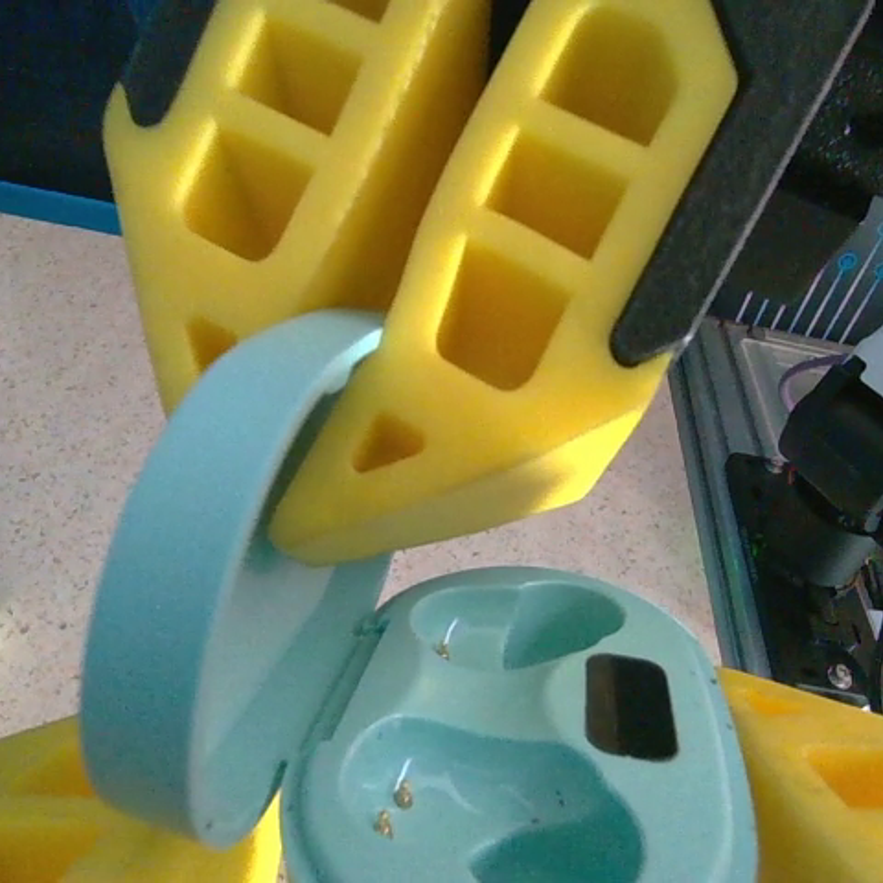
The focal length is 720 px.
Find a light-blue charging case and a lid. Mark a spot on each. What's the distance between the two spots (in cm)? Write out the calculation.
Light-blue charging case: pixel (508, 725), depth ≈ 6.4 cm
Lid: pixel (203, 602), depth ≈ 4.6 cm
Difference across the image ≈ 2.5 cm
Depth difference = 6.4 - 4.6 = 1.8 cm
Straight-line distance = sqrt(difference across the image^2 + depth difference^2) = sqrt(2.5^2 + 1.8^2) = 3.1 cm
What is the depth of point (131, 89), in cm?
6.5
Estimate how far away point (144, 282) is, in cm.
6.5
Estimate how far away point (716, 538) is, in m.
0.49
